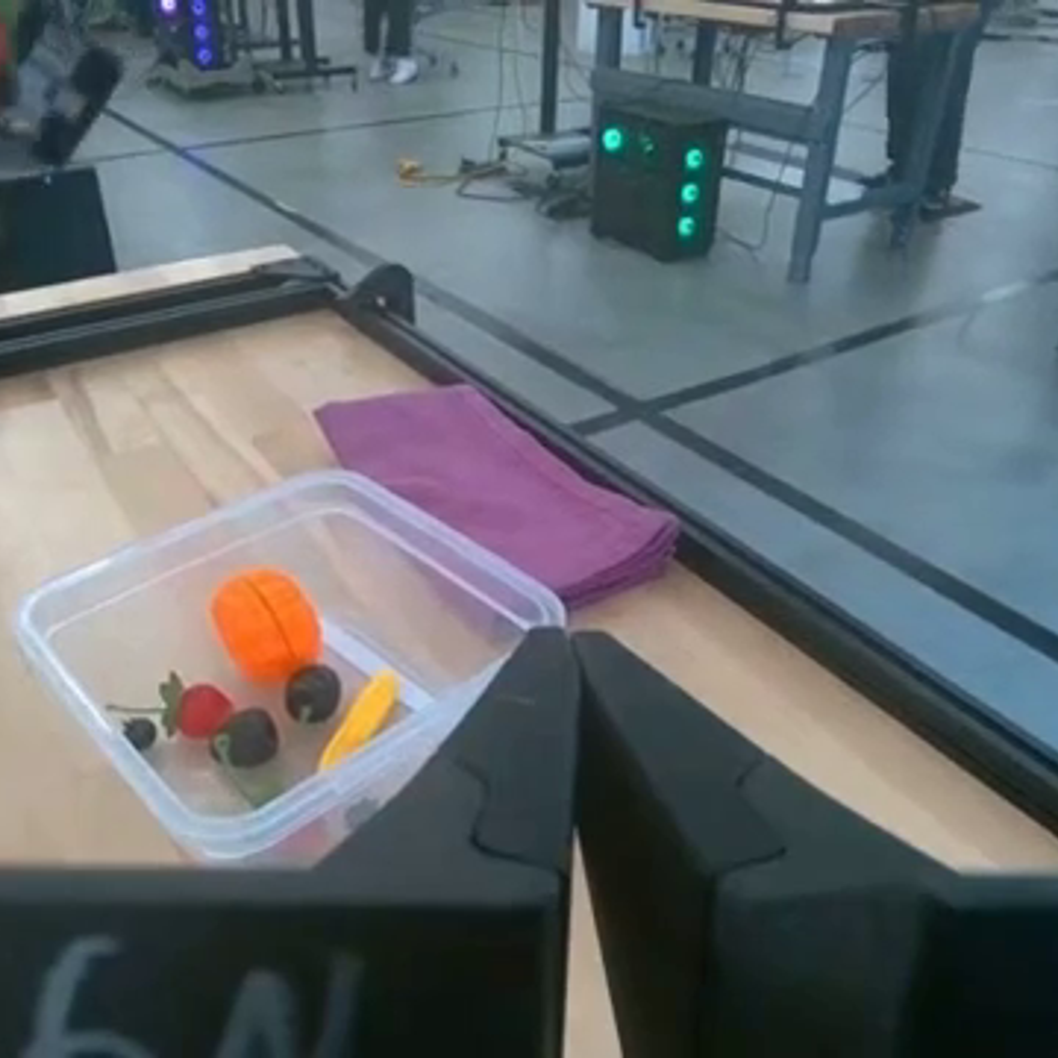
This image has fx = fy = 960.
To fit around the orange ball at (263, 612), the fingers should spread 0.041m.
The orange ball at (263, 612) lies at a distance from the purple cloth at (433, 442) of about 0.216m.
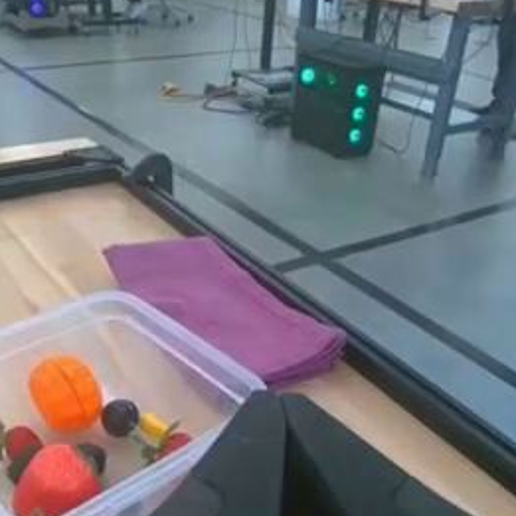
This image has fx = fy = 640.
The purple cloth at (176, 273) lies at a distance from the orange ball at (64, 384) of about 0.213m.
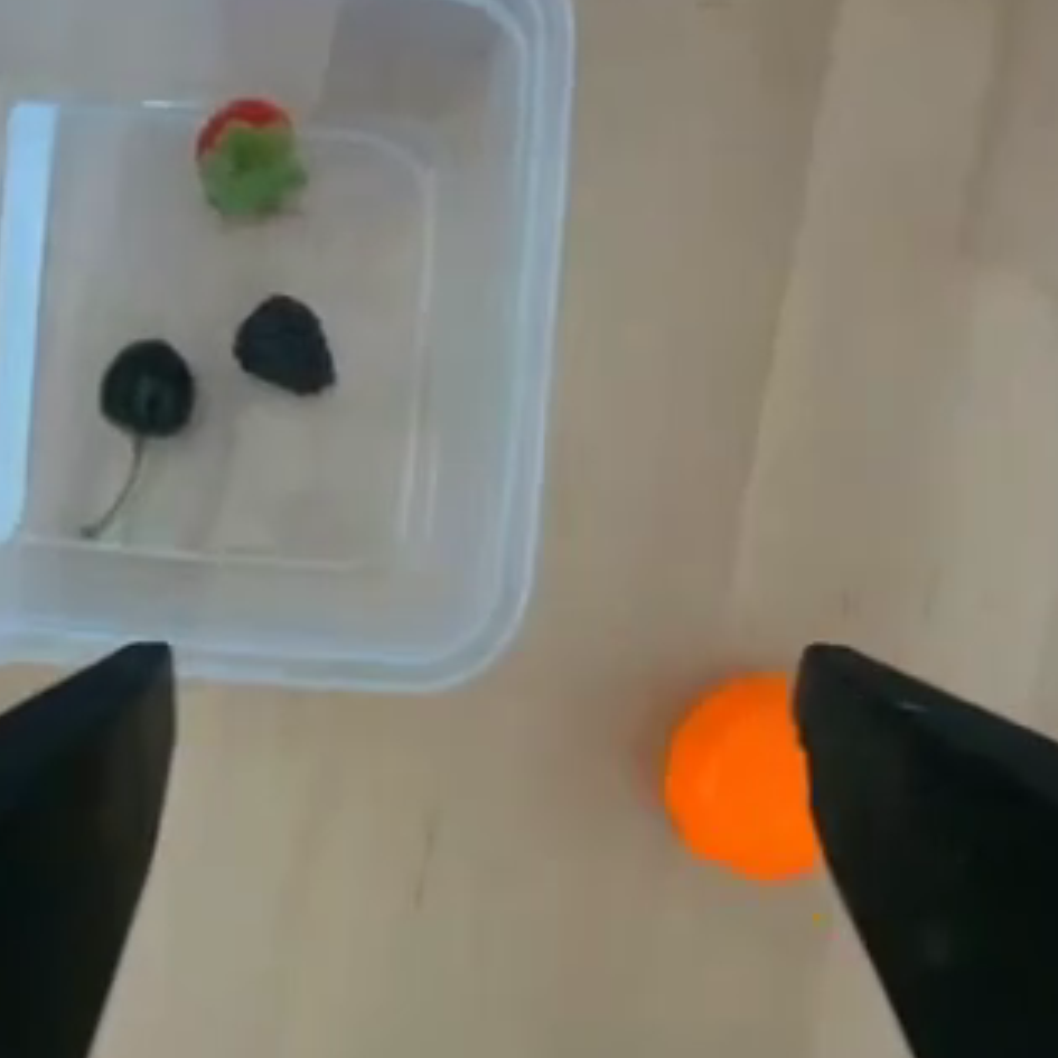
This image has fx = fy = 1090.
The orange ball at (737, 764) lies at a distance from the small dark round fruit at (283, 347) of about 0.157m.
